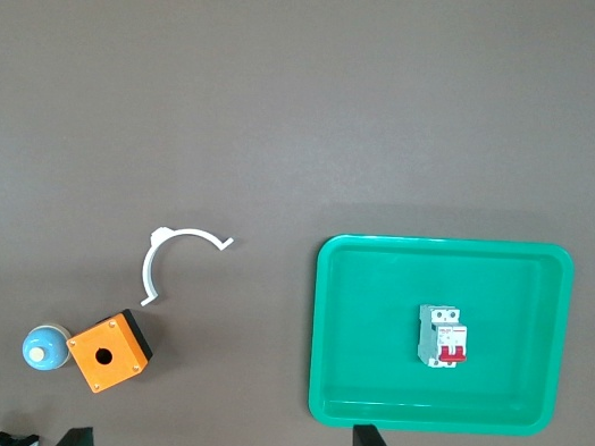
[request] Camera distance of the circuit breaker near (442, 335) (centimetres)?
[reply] approx. 54.0 centimetres
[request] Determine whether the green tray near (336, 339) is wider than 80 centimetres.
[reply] no
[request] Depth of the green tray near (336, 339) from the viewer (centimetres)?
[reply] approx. 60.9 centimetres
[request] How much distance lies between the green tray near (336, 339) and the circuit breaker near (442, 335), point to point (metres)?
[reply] approx. 0.137 metres
